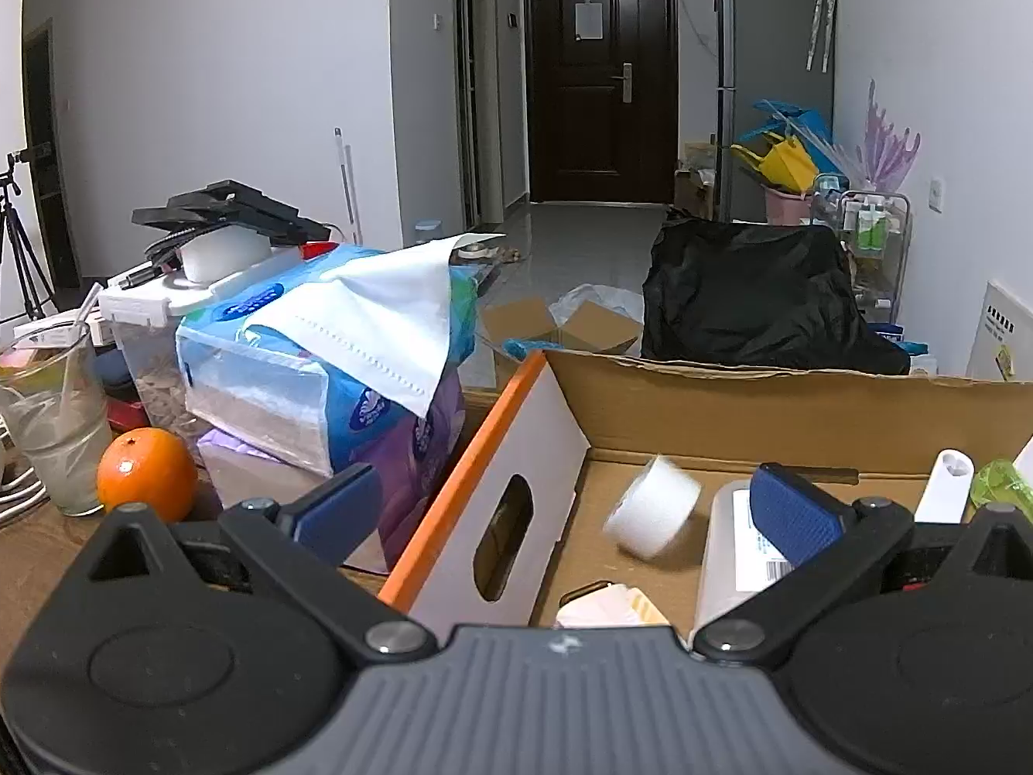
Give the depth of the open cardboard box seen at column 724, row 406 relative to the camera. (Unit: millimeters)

314 millimeters

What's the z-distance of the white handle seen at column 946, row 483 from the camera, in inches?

10.3 inches

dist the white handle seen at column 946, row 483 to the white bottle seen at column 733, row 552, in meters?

0.172 meters

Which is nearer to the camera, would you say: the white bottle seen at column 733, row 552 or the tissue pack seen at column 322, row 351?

The white bottle

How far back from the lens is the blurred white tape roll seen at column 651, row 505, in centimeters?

25.6 centimeters

